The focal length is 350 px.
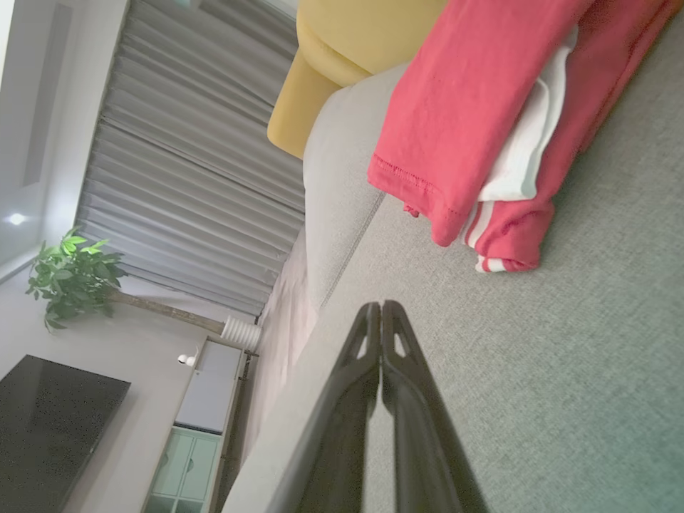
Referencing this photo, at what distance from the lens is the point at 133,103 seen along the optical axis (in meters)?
3.425

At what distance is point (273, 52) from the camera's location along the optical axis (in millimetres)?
3354

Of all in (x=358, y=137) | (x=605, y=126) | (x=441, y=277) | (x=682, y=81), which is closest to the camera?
(x=682, y=81)

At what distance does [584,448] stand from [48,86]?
13.592ft

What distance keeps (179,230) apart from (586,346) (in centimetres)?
418.7

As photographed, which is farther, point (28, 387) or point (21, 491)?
point (28, 387)

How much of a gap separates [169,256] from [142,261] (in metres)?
0.292

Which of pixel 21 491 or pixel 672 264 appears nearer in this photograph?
pixel 672 264

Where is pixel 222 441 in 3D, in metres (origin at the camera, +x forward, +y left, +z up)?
(2.345, 0.805, -1.248)

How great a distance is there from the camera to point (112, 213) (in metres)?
3.775

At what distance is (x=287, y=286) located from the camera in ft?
10.828

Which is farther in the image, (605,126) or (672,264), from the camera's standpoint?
(605,126)

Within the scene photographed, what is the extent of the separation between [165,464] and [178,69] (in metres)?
3.184

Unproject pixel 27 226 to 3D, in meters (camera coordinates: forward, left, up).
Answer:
(3.530, 2.958, 0.273)

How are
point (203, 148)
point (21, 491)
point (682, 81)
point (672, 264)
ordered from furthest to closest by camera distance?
1. point (203, 148)
2. point (21, 491)
3. point (682, 81)
4. point (672, 264)

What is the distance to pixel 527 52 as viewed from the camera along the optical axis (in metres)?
0.155

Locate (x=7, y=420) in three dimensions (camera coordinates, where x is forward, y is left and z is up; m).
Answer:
(2.128, 2.007, -0.983)

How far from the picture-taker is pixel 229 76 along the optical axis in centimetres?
340.4

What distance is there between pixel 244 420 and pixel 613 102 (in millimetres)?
3018

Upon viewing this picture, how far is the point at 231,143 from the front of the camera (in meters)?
3.616

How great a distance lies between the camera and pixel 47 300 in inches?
123.38

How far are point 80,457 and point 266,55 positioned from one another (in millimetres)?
3385

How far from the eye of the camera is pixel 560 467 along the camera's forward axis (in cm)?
11.9
